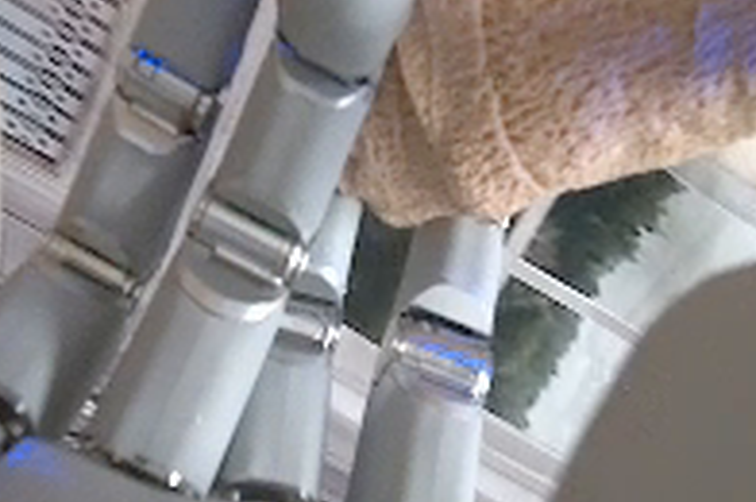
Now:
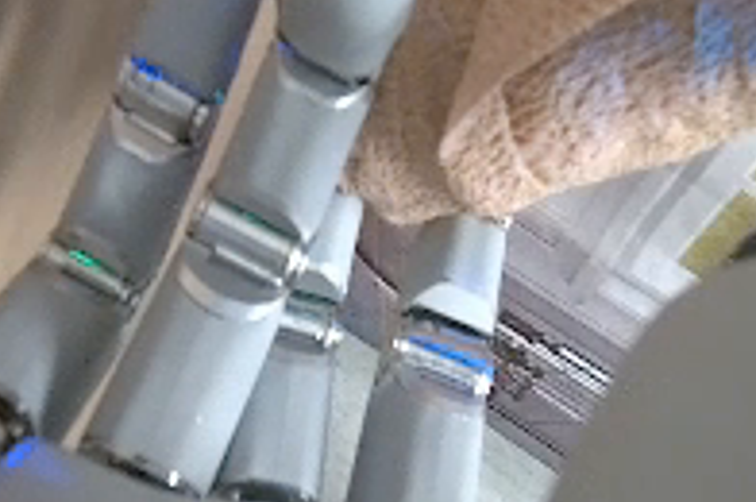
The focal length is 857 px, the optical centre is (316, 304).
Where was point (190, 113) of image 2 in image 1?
moved
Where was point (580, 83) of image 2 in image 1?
moved
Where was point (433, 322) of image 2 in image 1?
moved
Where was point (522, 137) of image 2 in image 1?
moved
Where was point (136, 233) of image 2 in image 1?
moved
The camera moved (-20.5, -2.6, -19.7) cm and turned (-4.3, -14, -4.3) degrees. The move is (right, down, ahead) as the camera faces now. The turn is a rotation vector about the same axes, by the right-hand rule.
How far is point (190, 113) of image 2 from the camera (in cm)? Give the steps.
Match in image 1: it moved, so can't triangulate
Estimated depth ≈ 11.4 cm
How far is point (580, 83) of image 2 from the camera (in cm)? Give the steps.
Match in image 1: it moved, so can't triangulate
Estimated depth ≈ 11.5 cm
